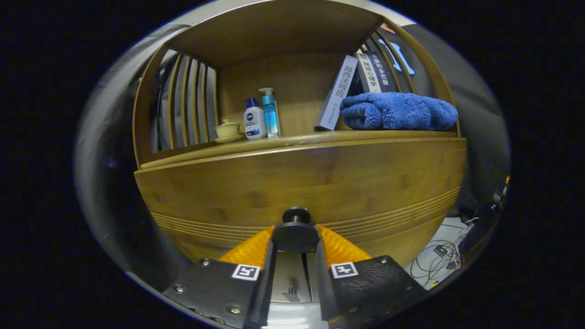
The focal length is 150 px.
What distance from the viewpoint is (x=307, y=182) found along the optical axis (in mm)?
139

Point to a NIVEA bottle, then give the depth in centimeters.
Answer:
(254,119), 37.8 centimeters

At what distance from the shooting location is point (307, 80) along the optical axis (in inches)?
16.68

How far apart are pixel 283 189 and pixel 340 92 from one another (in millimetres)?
289

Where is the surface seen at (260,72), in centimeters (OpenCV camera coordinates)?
(-12.8, -39.9, 41.2)

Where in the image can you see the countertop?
[292, 139]

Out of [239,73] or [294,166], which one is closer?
[294,166]

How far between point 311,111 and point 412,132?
38.1 cm

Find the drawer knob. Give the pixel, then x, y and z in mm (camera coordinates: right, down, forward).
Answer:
(295, 215), at (-1, 52, 144)

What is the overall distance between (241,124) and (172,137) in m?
0.264

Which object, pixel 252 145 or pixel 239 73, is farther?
pixel 239 73

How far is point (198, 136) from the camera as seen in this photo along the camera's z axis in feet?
1.119

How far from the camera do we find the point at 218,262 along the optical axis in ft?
0.220

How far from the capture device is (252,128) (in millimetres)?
387

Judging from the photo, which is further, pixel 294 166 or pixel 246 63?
pixel 246 63

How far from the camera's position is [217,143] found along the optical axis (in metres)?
0.418

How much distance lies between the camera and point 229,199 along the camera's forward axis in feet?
0.479

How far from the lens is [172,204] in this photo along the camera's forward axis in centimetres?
15.1

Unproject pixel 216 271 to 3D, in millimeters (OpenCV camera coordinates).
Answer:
(-45, 65, 56)

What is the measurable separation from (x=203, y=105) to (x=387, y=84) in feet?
1.699
